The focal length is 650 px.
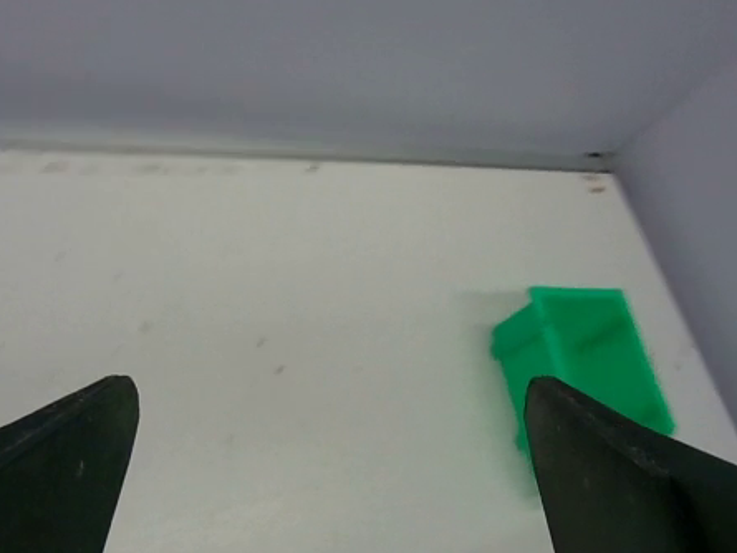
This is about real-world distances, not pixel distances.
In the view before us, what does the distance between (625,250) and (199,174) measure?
21.07 inches

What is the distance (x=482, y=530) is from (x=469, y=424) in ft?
0.305

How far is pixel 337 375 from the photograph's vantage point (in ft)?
1.791

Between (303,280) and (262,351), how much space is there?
3.28 inches

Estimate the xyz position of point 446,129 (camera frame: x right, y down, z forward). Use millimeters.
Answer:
(86, -161, 722)

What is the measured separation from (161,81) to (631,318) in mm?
476

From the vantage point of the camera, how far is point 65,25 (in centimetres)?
46.0

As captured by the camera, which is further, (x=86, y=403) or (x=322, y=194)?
(x=322, y=194)

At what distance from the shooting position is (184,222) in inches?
21.73

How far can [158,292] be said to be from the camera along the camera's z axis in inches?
20.05

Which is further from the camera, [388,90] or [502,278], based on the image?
[502,278]

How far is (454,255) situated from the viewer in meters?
0.679

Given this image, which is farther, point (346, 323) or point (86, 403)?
point (346, 323)

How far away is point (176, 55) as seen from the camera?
517 millimetres

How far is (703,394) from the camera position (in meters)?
0.747

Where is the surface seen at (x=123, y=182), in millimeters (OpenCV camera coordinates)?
(-206, -78, 543)

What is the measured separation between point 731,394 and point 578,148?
36.0 cm

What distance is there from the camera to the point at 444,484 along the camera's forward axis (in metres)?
0.540

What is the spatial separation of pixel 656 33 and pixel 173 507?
0.649 metres

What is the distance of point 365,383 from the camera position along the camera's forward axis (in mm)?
554

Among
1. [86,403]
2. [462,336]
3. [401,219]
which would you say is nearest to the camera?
[86,403]

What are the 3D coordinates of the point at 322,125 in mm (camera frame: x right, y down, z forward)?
(-46, -149, 645)

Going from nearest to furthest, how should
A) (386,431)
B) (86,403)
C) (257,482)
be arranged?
(86,403)
(257,482)
(386,431)
